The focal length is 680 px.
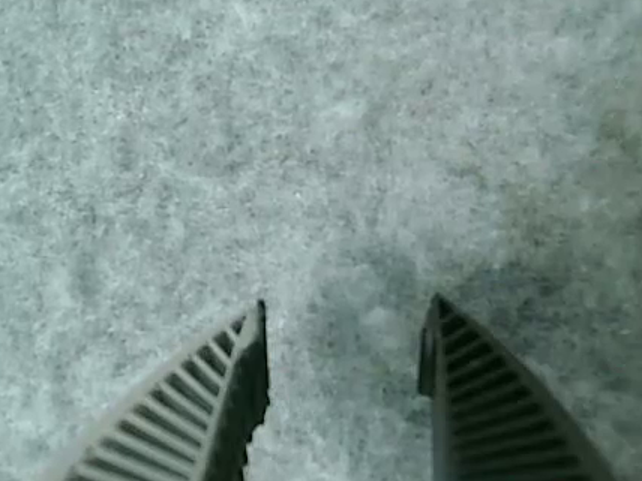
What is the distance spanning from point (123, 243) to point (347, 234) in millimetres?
53

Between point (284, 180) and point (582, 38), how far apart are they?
6.8 cm

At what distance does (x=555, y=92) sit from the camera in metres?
0.137

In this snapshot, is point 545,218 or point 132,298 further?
point 132,298

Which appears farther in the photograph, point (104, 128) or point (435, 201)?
point (104, 128)

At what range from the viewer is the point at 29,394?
0.160 meters

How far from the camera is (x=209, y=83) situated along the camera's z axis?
0.519ft

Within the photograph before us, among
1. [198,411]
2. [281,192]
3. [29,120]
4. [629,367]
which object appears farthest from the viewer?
[29,120]

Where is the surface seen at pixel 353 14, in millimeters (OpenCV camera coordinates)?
(7, -50, 151)

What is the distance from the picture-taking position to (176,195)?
0.514ft

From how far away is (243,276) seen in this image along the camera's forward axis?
149mm

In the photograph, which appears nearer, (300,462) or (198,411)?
(198,411)

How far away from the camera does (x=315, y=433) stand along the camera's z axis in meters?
0.142

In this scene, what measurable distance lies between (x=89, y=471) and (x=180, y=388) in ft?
0.068

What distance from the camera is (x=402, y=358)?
0.456 feet

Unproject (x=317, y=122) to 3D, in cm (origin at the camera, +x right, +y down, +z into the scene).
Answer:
(-0.1, -2.6, 15.0)

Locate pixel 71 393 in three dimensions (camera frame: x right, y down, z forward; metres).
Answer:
(-0.057, 0.035, 0.157)

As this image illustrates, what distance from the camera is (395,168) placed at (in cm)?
14.4

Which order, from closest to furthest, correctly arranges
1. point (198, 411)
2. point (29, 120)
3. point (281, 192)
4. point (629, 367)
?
point (198, 411), point (629, 367), point (281, 192), point (29, 120)

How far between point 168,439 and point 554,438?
5.3 cm

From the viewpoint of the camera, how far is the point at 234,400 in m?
0.105

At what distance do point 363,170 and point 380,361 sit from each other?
0.041 meters

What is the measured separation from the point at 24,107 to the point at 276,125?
0.219ft
